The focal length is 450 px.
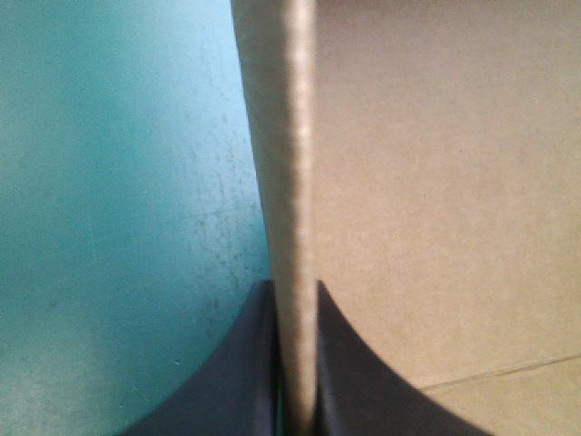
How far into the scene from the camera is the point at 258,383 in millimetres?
72

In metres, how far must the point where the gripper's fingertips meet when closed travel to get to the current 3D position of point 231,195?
0.213

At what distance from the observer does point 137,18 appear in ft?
1.160

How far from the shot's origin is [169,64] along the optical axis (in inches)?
13.65

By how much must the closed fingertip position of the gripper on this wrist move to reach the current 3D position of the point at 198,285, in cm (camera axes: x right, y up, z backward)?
(-6.2, -3.0, -18.9)

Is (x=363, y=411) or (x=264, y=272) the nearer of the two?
(x=363, y=411)

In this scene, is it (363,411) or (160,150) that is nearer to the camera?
(363,411)

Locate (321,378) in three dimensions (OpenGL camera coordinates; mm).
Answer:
(6, -30, -74)

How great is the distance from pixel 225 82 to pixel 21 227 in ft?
0.579

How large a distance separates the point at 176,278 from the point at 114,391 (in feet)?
0.259

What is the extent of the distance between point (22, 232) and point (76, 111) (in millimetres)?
93

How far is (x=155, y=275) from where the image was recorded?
308 millimetres

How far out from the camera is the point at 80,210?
1.028 feet

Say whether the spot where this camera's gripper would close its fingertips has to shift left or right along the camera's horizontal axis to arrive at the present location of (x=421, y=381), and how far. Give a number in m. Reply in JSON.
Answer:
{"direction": "right", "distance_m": 0.067}

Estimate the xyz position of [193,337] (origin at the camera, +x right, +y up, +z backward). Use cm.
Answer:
(-6.2, -9.5, -30.1)

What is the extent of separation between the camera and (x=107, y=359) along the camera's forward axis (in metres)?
0.293

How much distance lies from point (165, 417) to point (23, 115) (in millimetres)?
325

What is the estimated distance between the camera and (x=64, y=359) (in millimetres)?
290

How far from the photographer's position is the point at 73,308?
11.73 inches

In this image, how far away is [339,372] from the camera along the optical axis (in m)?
0.075

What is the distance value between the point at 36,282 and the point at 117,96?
0.141 m

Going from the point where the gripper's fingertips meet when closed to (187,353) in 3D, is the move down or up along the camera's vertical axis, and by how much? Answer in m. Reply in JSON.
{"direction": "down", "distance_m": 0.073}

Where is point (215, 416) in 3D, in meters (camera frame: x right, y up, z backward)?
(-0.010, -0.031, -0.063)

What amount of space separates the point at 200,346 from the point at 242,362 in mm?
238
